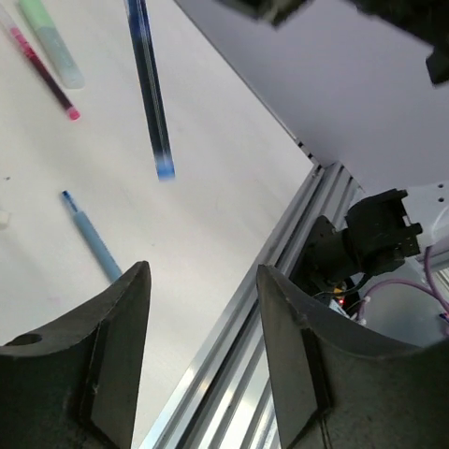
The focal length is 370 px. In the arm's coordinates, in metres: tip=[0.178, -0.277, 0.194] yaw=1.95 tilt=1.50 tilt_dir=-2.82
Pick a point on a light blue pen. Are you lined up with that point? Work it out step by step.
Light blue pen: pixel (83, 224)
Where the gripper would land if it went straight down: (65, 367)
Gap right in the image: about -0.015 m (measured in the arm's xy plane; from this camera angle, the point appears right of the landing spot)
Gap up in the image: about 0.120 m
Image right, in the arm's axes = (cos(yaw), sin(yaw)) = (cos(1.95), sin(1.95)) = (-0.370, 0.929)
Image up, in the arm's axes = (-sin(yaw), cos(yaw)) = (-0.929, -0.370)
Move = gap right * image right + gap up * image up = -0.015 * (-0.370, 0.929) + 0.120 * (-0.929, -0.370) = (-0.106, -0.058) m
New position = tip + move = (0.178, -0.277) + (-0.106, -0.058) = (0.072, -0.335) m
Distance to move = sqrt((-0.106)^2 + (-0.058)^2) = 0.121 m
Lined up (within 0.02 m)? 0.121 >= 0.02, so no
